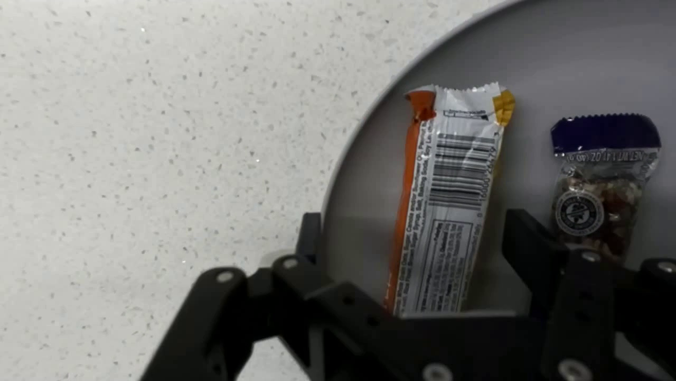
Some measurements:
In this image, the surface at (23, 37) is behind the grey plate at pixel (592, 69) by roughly 1.1 in.
